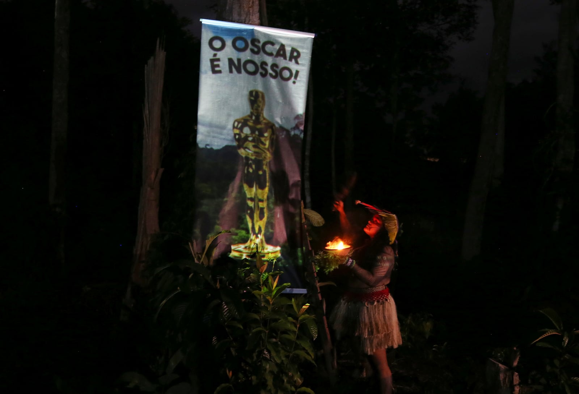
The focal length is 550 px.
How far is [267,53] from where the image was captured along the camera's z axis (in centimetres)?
513

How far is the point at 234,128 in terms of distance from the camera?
5.07m

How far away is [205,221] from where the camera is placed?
5039mm

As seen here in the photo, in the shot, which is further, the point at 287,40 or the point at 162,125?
the point at 162,125

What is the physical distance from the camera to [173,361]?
4230 millimetres

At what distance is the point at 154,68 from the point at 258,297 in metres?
2.78

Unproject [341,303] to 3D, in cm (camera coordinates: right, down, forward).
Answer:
(52, 107, 551)

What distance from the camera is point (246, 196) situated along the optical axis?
5168 millimetres

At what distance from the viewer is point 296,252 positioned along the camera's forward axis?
17.6 ft

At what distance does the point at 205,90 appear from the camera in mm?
4945

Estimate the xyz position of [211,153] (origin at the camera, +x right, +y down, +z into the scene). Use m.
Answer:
(-0.71, -0.39, 5.00)

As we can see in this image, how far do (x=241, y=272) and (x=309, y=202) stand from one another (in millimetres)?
12415

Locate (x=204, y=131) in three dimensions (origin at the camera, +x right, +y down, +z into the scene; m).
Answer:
(-0.77, -0.59, 4.96)

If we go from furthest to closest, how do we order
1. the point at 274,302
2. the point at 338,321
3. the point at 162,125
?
the point at 162,125 > the point at 338,321 > the point at 274,302

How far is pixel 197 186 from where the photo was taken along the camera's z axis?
4.98 m

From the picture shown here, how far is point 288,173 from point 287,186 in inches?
4.9

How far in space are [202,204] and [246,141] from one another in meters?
0.72

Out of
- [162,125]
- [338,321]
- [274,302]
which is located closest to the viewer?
[274,302]

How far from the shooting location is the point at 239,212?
16.9 feet

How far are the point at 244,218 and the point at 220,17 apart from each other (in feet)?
7.35

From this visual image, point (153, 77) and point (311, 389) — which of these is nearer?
point (311, 389)

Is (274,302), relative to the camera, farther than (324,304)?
No

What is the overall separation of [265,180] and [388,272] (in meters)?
1.47
